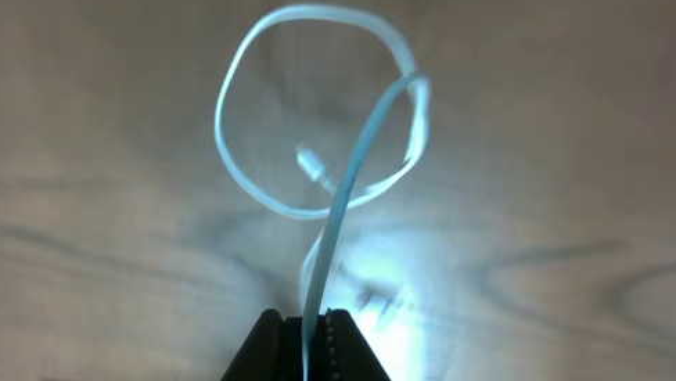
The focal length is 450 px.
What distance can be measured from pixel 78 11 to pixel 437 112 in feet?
0.825

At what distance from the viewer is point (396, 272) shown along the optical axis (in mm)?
339

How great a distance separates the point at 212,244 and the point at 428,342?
18.3cm

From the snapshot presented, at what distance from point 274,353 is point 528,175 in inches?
10.95

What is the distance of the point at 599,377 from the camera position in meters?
0.360

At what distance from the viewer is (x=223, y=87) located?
0.987 ft

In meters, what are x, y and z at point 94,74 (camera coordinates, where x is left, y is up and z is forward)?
(0.170, 0.082, 0.301)

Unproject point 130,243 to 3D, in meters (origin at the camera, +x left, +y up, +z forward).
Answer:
(0.161, -0.041, 0.340)

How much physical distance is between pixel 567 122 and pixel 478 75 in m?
0.066

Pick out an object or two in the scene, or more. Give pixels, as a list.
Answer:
- white cable (338, 197)

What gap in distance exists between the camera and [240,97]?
11.93 inches

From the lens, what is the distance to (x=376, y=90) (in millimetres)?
298

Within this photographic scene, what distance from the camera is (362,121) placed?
1.000ft

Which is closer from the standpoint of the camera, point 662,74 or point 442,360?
point 662,74

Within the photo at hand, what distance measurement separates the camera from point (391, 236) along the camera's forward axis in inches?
13.01

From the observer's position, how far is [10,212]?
1.103 feet

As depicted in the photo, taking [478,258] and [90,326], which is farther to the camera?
[90,326]
